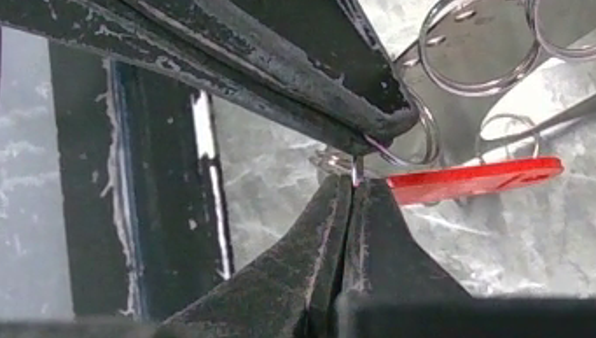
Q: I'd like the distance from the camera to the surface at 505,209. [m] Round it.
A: 0.28 m
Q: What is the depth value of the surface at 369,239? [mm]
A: 108 mm
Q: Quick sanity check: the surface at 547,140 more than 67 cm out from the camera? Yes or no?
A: No
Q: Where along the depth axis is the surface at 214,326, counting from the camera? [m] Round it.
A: 0.08 m
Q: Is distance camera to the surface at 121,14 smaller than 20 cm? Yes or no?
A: Yes
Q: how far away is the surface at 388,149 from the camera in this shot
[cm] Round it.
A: 15 cm
